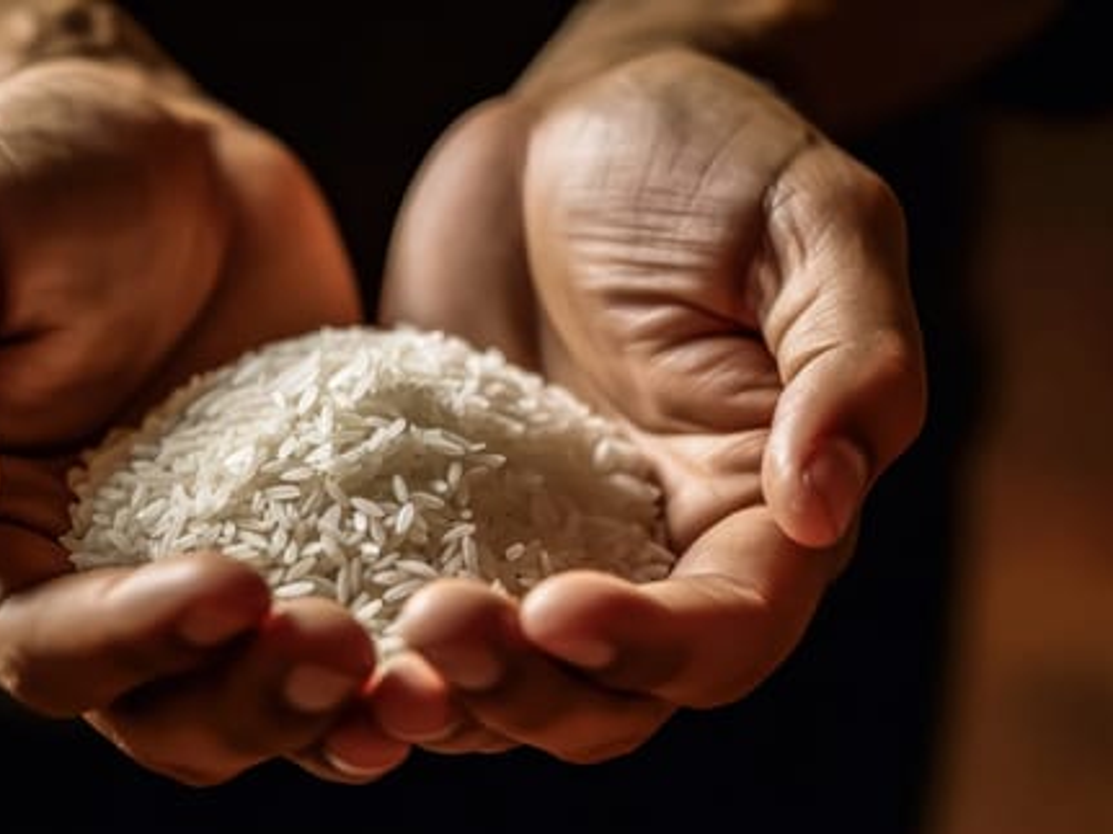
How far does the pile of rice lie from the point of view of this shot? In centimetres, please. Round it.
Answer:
approx. 49 centimeters
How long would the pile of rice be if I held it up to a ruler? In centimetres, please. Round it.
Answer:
approx. 10 centimeters
